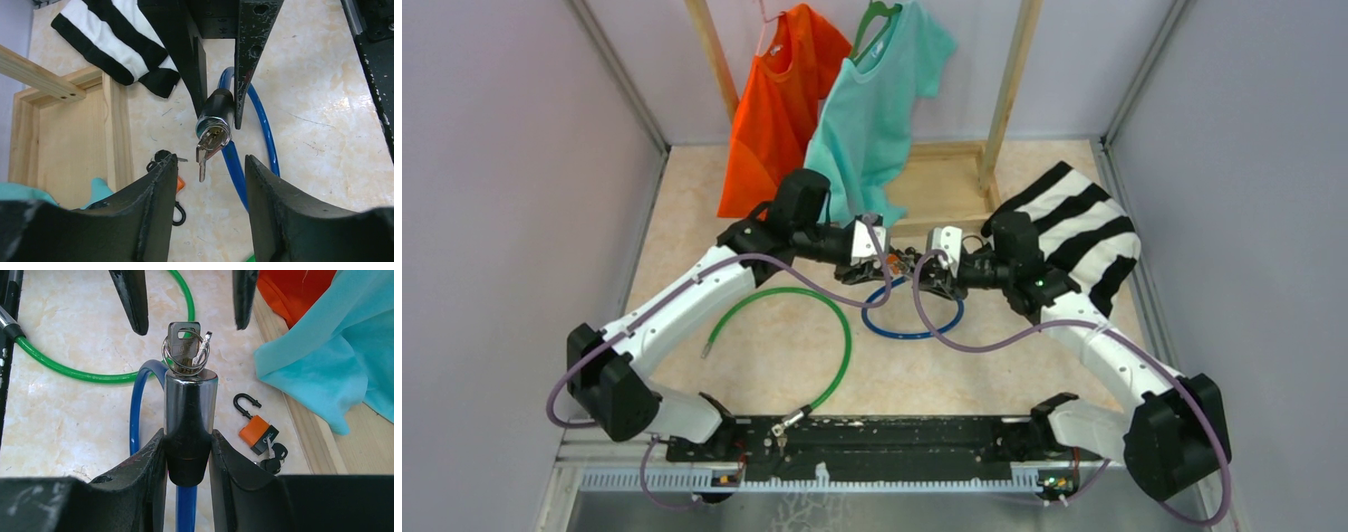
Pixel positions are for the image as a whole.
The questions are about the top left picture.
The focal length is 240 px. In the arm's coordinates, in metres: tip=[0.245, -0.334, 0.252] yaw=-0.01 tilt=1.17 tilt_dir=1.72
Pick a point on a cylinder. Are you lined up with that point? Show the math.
Cylinder: pixel (216, 111)
Spot straight below the gripper: (211, 161)
Gap right in the picture ≈ 0.002 m
Gap up in the picture ≈ 0.034 m
Picture right, in the arm's axes = (cos(yaw), sin(yaw)) = (cos(-0.01), sin(-0.01)) = (1.000, -0.010)
Picture up, in the arm's axes = (-sin(yaw), cos(yaw)) = (0.010, 1.000)
Move = gap right × picture right + gap up × picture up = 0.002 × (1.000, -0.010) + 0.034 × (0.010, 1.000) = (0.002, 0.034) m
Goal = tip + move = (0.245, -0.334) + (0.002, 0.034) = (0.247, -0.300) m
Distance to move = √(0.002² + 0.034²) = 0.034 m
Lined up (within 0.02 m)? 0.034 ≥ 0.02, so no
